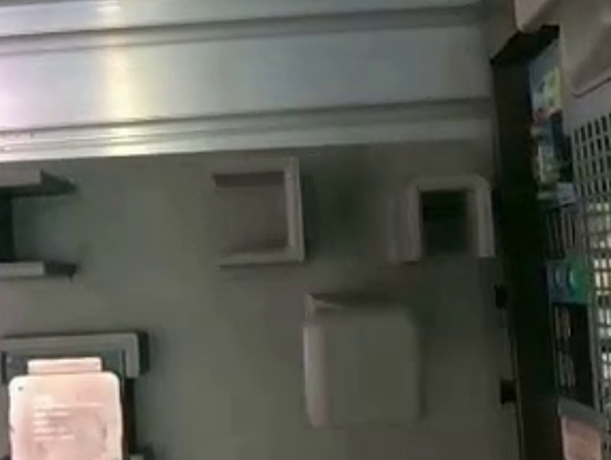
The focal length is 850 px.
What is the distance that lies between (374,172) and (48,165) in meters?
0.132

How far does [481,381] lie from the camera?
344mm

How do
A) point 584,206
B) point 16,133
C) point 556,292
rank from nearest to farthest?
point 584,206 < point 556,292 < point 16,133

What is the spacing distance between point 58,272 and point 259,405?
94mm

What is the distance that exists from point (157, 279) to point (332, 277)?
7.0 centimetres

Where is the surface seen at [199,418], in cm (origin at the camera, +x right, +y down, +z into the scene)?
(-4.2, 7.5, 33.8)

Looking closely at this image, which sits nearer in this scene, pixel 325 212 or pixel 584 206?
pixel 584 206

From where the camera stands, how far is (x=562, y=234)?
0.316m

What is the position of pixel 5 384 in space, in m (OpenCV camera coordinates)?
(-0.116, 0.059, 0.324)

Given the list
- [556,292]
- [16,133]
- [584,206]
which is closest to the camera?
[584,206]

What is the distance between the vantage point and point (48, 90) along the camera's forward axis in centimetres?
34.8

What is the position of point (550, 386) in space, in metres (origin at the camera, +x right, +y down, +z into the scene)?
(0.096, 0.062, 0.334)

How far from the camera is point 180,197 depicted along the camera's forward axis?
34.1 centimetres

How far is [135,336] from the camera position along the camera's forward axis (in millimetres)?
326

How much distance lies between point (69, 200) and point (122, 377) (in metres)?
0.075

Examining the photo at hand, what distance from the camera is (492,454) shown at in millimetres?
343

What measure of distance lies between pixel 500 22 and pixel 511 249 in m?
0.088

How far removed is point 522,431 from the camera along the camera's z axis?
1.102 feet

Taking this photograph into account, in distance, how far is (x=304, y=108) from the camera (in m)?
0.352

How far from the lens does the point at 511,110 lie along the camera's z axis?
0.337m

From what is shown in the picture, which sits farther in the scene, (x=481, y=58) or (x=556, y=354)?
(x=481, y=58)

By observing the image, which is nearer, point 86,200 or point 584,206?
point 584,206
